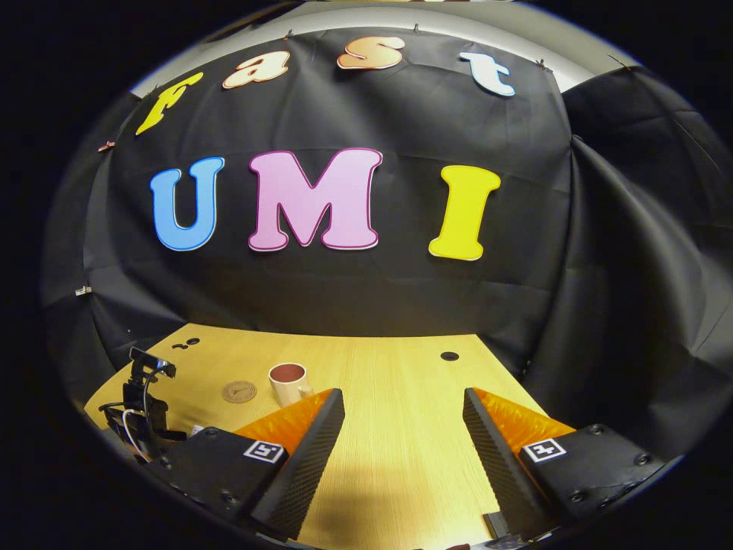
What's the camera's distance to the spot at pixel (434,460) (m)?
0.279
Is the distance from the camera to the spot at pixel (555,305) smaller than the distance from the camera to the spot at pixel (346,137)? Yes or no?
No.
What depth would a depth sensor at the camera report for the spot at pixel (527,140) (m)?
0.553
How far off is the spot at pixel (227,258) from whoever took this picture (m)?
0.656
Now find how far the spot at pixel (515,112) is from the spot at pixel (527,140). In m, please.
0.122
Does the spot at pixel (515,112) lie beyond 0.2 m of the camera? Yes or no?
Yes.
